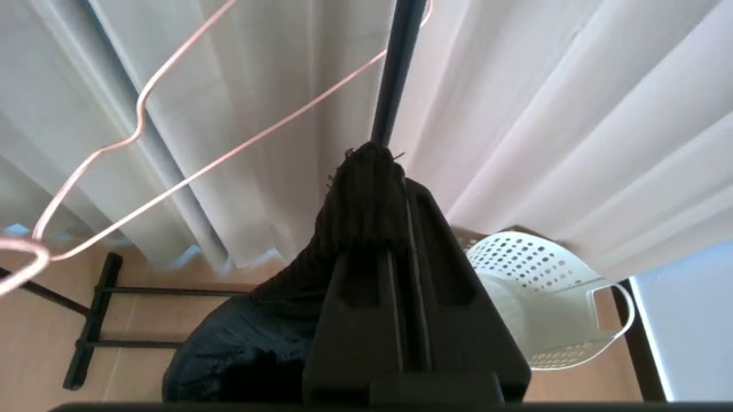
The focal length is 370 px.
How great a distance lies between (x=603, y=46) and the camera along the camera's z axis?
480mm

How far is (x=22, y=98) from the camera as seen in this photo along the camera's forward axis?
24.60 inches

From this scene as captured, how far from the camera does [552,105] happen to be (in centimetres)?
59.4

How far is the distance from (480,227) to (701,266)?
2.181ft

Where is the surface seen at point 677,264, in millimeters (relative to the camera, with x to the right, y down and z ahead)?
(999, 181, 1148)

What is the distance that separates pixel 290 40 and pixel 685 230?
1.10 meters

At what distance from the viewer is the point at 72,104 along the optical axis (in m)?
0.67

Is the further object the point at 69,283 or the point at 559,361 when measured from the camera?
the point at 69,283

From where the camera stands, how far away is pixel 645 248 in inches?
43.26

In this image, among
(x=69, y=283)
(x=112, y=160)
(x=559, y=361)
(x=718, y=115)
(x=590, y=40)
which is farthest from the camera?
(x=69, y=283)

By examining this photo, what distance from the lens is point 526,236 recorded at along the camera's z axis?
1112 millimetres

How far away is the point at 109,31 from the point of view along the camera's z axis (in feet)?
1.56

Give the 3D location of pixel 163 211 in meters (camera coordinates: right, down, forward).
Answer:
(-0.564, 0.010, 1.046)

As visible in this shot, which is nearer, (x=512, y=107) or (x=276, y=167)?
(x=512, y=107)

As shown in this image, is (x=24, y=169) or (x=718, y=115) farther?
(x=24, y=169)

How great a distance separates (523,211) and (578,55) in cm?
51.8

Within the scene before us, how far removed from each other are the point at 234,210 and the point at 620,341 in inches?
56.25

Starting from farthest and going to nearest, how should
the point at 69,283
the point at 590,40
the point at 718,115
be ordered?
1. the point at 69,283
2. the point at 718,115
3. the point at 590,40

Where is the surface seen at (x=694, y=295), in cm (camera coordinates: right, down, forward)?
(99.7, 26.4, 108.7)

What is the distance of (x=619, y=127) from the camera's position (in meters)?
0.61

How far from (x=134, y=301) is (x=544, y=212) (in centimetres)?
127.5

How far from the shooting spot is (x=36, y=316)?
1149 millimetres

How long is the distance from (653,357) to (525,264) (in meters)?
0.53
